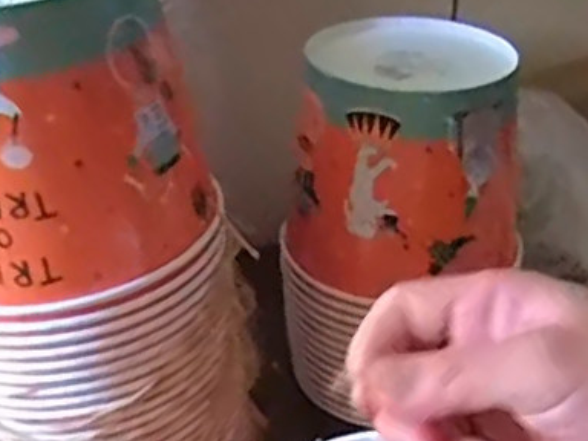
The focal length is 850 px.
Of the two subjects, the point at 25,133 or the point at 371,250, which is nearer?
the point at 25,133

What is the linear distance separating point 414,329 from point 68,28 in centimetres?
19.3

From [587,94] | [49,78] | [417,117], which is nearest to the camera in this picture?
[49,78]

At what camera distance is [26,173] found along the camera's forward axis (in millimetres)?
381

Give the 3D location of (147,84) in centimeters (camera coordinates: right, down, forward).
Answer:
(-6.5, -6.0, 40.3)

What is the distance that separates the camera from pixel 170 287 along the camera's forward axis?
0.438m

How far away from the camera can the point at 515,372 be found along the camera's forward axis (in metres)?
0.245

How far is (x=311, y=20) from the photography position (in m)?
0.845

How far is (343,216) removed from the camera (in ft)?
1.710

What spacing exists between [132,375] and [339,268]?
155 mm

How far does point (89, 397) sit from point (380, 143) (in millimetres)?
209

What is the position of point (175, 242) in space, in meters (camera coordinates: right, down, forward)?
(-0.057, 0.012, 0.428)

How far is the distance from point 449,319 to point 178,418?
0.762 feet

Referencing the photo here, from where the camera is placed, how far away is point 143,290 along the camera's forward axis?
1.401 feet

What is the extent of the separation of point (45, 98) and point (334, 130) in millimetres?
182

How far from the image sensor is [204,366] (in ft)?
1.533

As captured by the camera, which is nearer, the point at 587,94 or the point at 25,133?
the point at 25,133

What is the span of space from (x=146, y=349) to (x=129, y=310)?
0.028 metres

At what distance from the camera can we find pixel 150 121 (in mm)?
406

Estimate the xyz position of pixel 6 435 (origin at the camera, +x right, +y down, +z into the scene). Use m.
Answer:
(-0.147, 0.112, 0.452)

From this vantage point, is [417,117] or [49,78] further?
[417,117]

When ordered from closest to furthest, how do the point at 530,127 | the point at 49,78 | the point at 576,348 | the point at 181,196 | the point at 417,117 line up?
the point at 576,348 → the point at 49,78 → the point at 181,196 → the point at 417,117 → the point at 530,127

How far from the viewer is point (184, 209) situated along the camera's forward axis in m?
0.432
